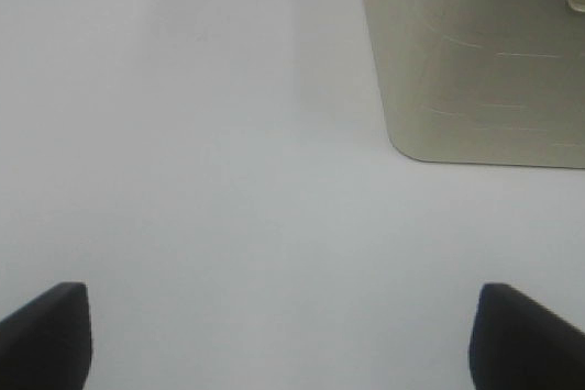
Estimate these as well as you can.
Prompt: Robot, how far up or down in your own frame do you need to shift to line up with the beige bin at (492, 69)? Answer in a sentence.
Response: Move 0.7 cm up.

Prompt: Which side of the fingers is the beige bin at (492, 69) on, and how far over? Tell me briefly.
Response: About 15.2 cm right.

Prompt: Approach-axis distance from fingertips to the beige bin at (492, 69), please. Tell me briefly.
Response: Roughly 28.3 cm.

